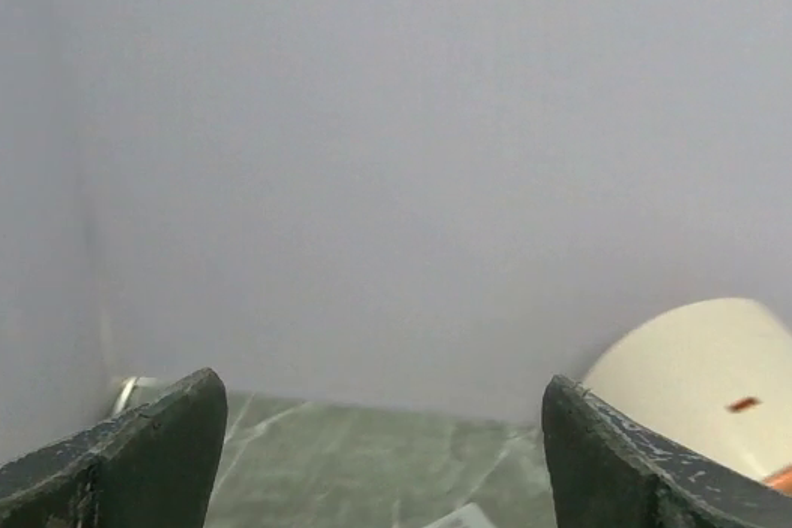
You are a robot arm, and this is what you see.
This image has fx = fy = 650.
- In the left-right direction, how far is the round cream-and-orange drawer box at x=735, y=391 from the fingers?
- The off-center distance of the round cream-and-orange drawer box at x=735, y=391 from the gripper centerline is 25.9 cm to the right.
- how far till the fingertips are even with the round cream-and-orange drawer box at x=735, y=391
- In the gripper's forward direction, the gap from the tips to the round cream-and-orange drawer box at x=735, y=391 measures 18.9 cm.
